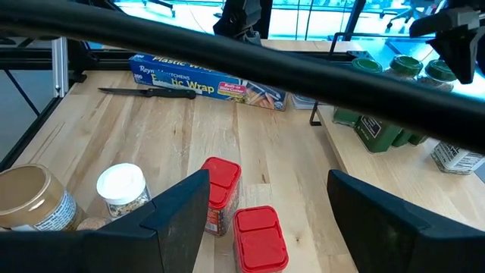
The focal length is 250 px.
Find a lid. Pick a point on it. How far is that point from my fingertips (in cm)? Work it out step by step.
Where the fingertips would meet: pixel (270, 179), depth ≈ 10.9 cm
Lid: pixel (122, 184), depth ≈ 24.9 cm
Forward = object depth - fingertip depth = 24.9 - 10.9 = 14.0 cm
Right of the fingertips ≈ -13.7 cm
Down from the fingertips ≈ 2.9 cm
Total distance = sqrt(forward^2 + right^2 + down^2) = sqrt(14.0^2 + (-13.7)^2 + 2.9^2) = 19.8 cm
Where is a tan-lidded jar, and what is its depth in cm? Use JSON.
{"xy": [39, 208], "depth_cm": 23.3}
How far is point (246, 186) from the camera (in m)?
0.380
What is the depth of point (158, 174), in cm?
38.8
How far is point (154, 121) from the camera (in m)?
0.473
